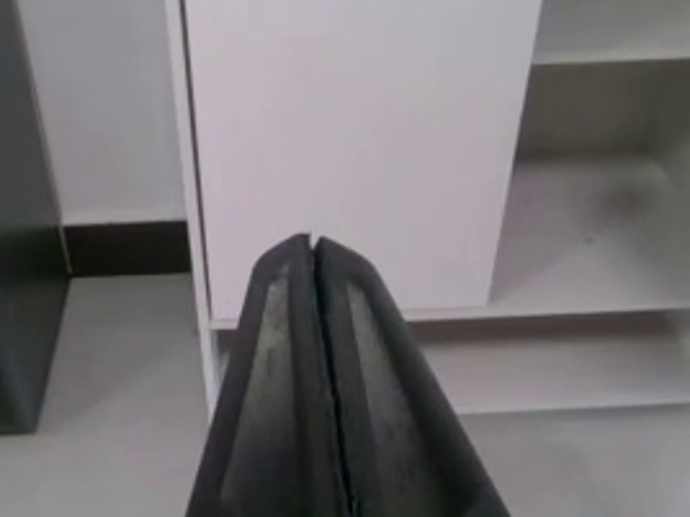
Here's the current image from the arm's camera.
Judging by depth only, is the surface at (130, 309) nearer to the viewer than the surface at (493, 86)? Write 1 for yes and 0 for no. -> 0
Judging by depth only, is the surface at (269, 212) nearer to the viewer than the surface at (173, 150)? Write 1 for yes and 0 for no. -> 1
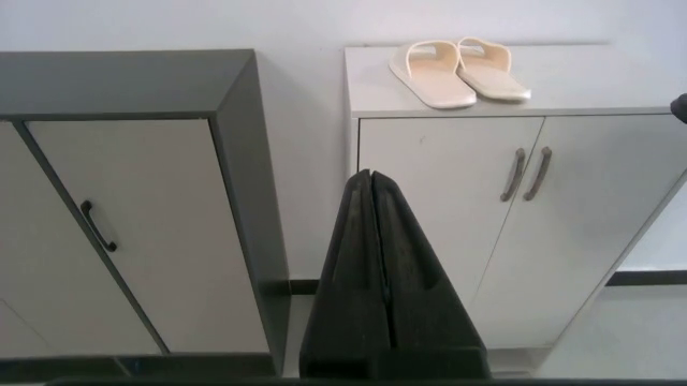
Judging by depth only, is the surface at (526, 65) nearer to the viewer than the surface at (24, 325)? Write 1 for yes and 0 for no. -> 1
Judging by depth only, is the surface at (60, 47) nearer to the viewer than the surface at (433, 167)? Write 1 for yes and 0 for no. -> 0
